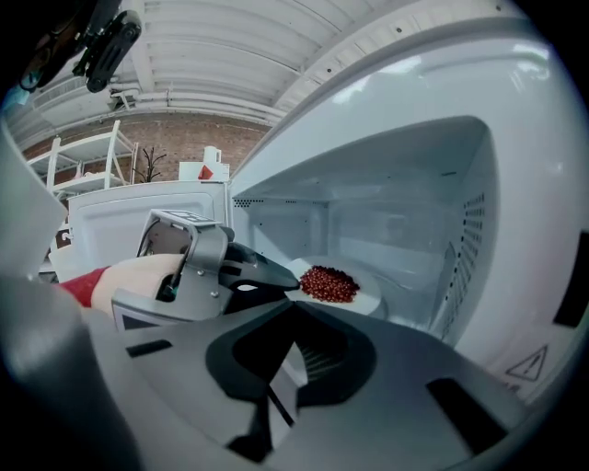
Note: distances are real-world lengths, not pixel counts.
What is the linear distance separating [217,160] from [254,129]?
3.561ft

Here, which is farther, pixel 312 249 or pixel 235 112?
pixel 235 112

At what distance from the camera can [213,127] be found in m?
1.597

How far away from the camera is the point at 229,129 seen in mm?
1730

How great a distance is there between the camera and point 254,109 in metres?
1.539

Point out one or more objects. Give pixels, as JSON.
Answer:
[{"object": "perforated side wall", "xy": [464, 247]}, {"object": "plate", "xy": [365, 301]}, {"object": "food", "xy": [329, 283]}]

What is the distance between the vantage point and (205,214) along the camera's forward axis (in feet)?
0.706

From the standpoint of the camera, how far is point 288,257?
0.330 metres

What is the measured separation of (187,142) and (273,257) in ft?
7.463

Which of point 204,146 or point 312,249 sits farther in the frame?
point 204,146

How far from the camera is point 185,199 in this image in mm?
193

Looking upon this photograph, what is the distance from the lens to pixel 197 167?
1147mm

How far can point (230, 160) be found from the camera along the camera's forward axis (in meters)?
1.836

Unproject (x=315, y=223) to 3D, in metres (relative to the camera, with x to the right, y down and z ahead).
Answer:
(0.055, -0.026, 0.349)

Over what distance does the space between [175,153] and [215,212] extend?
2160 millimetres

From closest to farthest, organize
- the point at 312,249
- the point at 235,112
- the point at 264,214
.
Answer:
the point at 264,214 < the point at 312,249 < the point at 235,112

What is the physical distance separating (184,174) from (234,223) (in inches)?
55.05

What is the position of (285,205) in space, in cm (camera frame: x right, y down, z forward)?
(-1.7, -6.1, 29.8)
